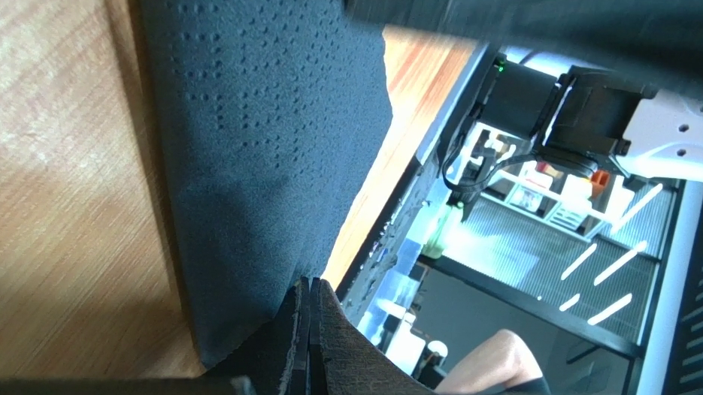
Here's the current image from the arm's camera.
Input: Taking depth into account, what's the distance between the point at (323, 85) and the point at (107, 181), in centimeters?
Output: 5.0
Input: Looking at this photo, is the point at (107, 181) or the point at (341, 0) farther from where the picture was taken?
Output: point at (341, 0)
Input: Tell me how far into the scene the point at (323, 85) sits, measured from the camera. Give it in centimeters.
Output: 10.2
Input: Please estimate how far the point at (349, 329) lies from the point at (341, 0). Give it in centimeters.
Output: 6.3
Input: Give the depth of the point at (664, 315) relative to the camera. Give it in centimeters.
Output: 390.0
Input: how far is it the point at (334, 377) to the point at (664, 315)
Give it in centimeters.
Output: 460.6
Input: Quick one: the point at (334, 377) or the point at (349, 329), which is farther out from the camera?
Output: point at (349, 329)
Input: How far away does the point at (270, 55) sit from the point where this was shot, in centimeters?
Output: 8.0
